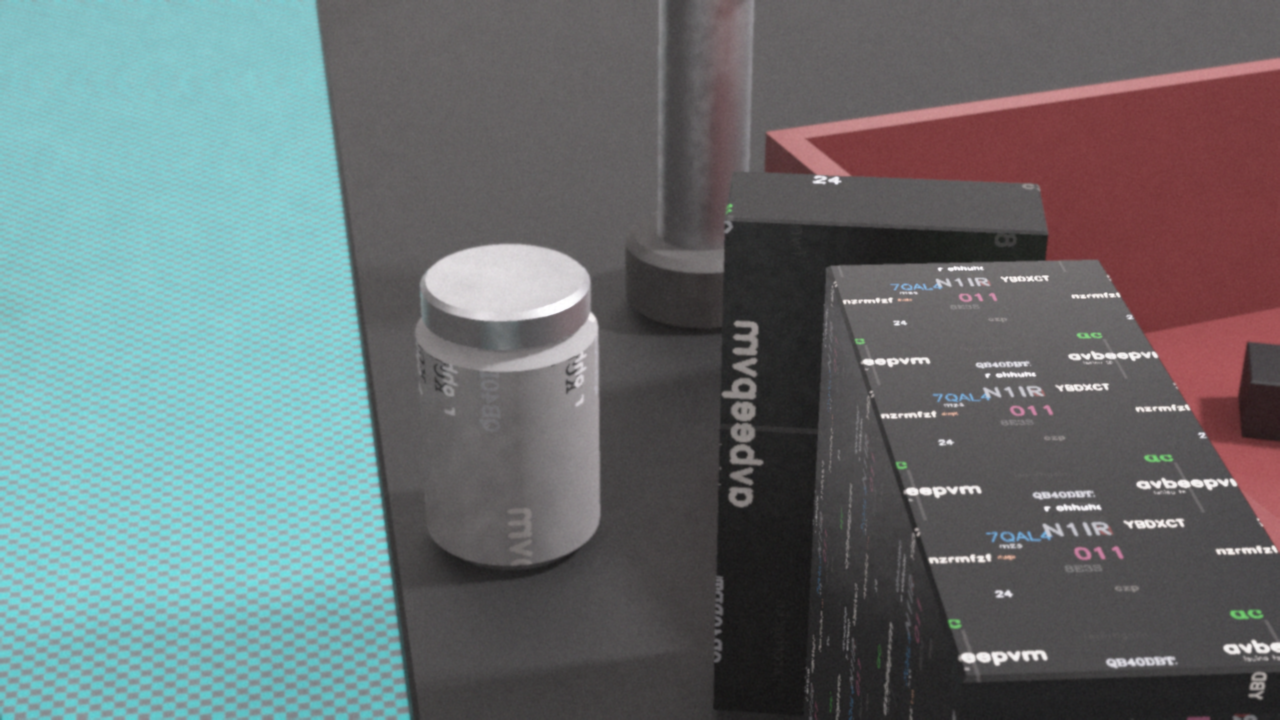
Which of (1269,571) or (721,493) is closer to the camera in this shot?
(1269,571)

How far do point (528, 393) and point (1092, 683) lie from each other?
381 millimetres

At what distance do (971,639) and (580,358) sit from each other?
1.228ft

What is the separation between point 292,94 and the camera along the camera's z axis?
354.0 cm

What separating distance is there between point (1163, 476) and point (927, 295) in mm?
83

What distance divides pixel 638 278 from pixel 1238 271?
0.878ft

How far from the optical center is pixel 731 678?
24.98 inches

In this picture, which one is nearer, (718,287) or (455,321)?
(455,321)

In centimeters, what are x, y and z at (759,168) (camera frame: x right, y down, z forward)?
(6.4, -10.2, 105.0)

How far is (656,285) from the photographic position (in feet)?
2.866

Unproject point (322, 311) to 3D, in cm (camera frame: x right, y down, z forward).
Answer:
(-44.7, -6.8, 277.0)

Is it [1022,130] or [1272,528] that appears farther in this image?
[1022,130]

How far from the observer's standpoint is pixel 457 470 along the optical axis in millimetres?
692

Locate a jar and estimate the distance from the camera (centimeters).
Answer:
(509, 405), 67.4 centimeters

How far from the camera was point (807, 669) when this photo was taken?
49.3 centimetres

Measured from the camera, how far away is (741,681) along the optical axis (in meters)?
0.635

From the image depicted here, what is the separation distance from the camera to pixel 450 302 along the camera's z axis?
67.0 cm

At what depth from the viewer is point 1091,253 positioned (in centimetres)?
84.2
